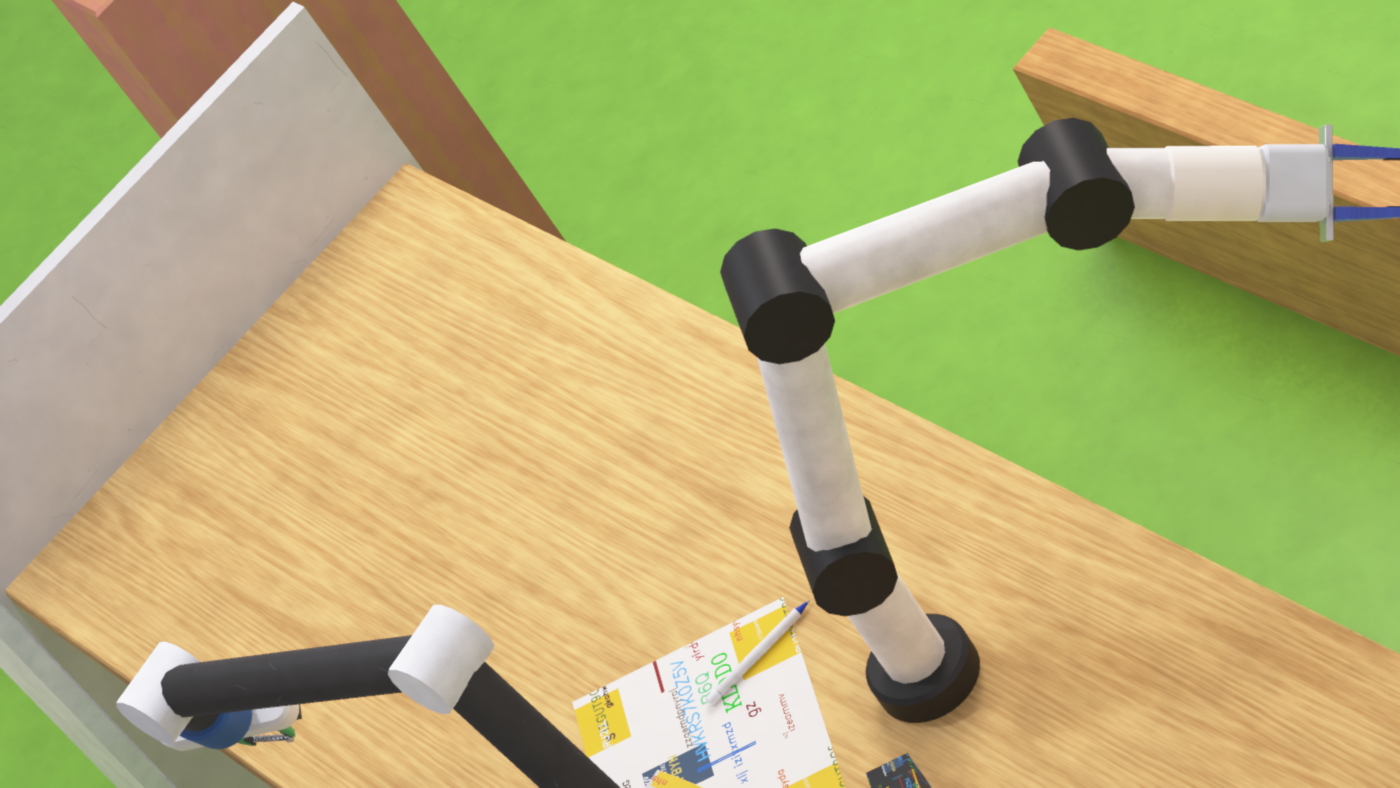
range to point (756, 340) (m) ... 3.0
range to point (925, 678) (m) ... 3.3
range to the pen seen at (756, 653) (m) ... 3.4
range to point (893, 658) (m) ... 3.3
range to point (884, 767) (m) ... 3.1
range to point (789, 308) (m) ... 3.0
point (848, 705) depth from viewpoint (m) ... 3.4
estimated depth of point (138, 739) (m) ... 4.1
